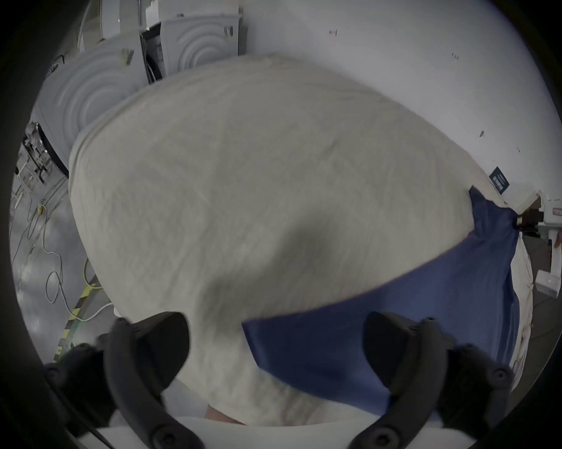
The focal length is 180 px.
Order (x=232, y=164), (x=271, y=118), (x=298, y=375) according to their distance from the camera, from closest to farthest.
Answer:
(x=298, y=375)
(x=232, y=164)
(x=271, y=118)

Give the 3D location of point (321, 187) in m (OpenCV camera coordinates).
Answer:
(0.046, -0.042, 0.197)

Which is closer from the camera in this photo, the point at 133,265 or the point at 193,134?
the point at 133,265

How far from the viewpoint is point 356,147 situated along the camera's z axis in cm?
25.2

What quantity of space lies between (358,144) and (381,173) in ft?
0.226

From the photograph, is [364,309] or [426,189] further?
[426,189]

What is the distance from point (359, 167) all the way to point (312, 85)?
1.273 feet

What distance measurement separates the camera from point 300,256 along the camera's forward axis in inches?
6.03

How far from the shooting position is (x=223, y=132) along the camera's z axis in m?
0.234

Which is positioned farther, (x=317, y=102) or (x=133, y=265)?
(x=317, y=102)

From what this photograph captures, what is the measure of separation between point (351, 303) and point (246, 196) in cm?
14.4

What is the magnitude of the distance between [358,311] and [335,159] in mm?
192

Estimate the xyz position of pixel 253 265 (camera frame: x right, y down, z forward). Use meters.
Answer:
(-0.024, 0.035, 0.144)

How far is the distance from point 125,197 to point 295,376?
267mm

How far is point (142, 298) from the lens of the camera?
0.376 ft

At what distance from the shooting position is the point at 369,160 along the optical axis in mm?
240

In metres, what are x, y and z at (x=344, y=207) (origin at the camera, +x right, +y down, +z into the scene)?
(0.071, -0.019, 0.187)

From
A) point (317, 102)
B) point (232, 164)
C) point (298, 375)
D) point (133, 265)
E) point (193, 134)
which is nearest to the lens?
point (298, 375)

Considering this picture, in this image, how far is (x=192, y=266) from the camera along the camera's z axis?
0.446 feet

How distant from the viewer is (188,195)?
17.2cm

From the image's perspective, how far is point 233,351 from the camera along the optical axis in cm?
10.9

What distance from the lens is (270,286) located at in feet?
0.449

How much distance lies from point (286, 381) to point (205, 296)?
96mm
